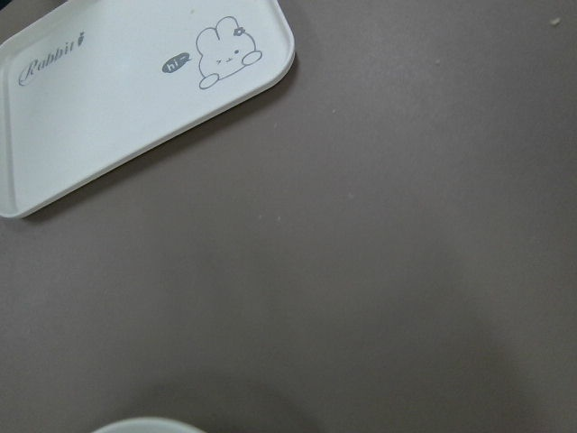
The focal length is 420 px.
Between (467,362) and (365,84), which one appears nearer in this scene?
(467,362)

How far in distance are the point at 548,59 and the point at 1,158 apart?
47.4cm

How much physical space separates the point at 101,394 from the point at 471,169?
29.9 cm

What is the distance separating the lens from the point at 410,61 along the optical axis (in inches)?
11.90

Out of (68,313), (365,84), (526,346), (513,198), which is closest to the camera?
(526,346)

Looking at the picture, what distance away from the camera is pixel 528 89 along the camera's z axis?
269 millimetres

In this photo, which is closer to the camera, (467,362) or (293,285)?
(467,362)

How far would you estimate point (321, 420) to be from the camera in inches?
9.78

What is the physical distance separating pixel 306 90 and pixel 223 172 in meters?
0.091

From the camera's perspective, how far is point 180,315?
0.980 feet

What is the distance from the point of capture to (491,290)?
0.791 ft

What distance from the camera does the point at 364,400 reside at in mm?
244

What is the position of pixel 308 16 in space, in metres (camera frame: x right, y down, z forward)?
(0.016, -0.164, 0.344)

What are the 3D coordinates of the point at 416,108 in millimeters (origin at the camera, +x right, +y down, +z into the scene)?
(88, -74, 290)

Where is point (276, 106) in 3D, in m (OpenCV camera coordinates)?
(-0.010, -0.085, 0.327)

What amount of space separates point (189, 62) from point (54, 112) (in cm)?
15.0

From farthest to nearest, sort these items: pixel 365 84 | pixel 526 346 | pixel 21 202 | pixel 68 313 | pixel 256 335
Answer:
pixel 21 202 > pixel 68 313 > pixel 365 84 > pixel 256 335 > pixel 526 346

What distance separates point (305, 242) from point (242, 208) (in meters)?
0.057

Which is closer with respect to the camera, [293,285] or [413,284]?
[413,284]

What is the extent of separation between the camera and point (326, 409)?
24.9 cm

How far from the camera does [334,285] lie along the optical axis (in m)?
0.270

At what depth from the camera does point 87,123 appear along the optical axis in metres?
0.386

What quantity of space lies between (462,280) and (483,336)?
3.3 cm
